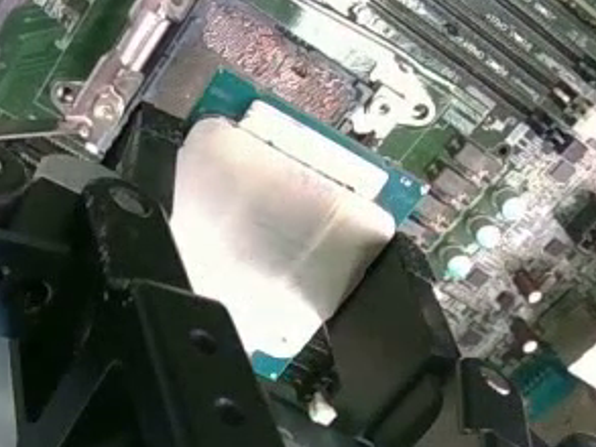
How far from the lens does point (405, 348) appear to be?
0.14 meters

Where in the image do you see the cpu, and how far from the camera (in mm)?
(271, 230), 150 mm

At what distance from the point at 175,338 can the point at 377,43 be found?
6.97 inches

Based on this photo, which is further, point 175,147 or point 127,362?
point 175,147

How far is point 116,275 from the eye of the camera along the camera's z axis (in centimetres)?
9.6

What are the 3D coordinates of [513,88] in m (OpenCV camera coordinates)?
(0.066, -0.042, 0.257)

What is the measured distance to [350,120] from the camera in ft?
0.84

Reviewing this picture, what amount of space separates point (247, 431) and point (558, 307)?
24.2 centimetres

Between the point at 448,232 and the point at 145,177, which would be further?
the point at 448,232

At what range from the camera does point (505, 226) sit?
283mm

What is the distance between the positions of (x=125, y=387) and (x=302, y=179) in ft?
0.23

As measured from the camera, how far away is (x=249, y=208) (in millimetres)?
147

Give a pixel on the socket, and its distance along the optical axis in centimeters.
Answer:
(271,64), 24.3 centimeters

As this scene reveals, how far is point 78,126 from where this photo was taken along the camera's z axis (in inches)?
9.66

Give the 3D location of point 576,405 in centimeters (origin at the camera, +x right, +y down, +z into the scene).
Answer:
(10.1, 6.7, 30.2)

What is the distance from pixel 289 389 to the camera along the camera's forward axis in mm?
304

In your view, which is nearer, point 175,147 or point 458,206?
point 175,147

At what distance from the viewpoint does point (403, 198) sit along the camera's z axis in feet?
0.50

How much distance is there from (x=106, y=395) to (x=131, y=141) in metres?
0.06
